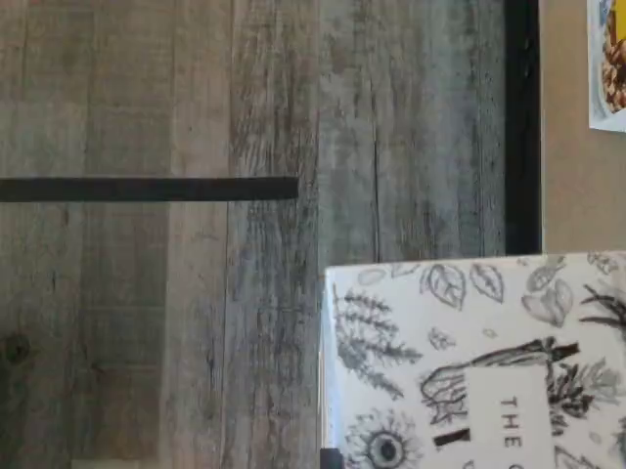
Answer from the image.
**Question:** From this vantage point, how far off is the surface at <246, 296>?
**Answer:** Estimated at 46.4 cm.

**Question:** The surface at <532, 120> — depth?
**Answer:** It's 43.6 cm away.

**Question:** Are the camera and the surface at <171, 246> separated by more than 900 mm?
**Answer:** no

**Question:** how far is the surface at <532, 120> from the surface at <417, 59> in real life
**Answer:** My estimate is 11.3 cm.

